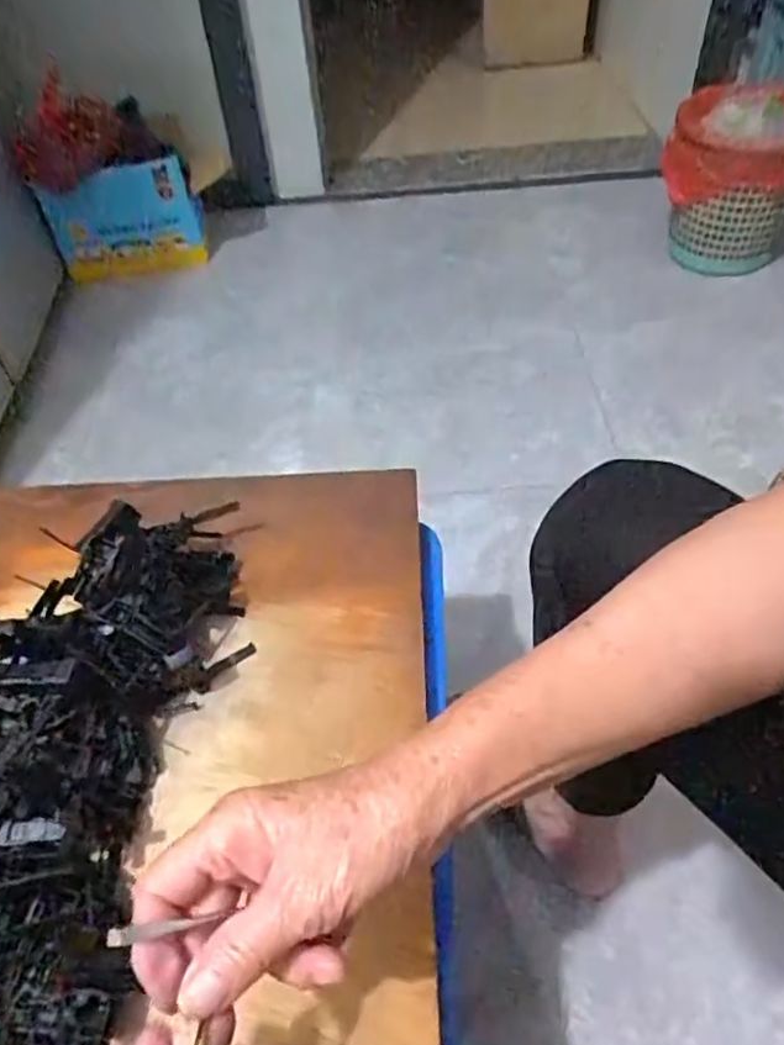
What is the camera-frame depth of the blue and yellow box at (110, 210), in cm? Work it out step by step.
Opposite edges: (52, 238), (202, 208)
Real size parallel to the image plane ≈ 28.8 cm
Size in pixels = √((202 - 52)² + (238 - 208)²) = 153 px
Focal length ≈ 730 px
Depth = focal length · real size / size in pixels = 730 · 28.8 / 153 = 137.4 cm
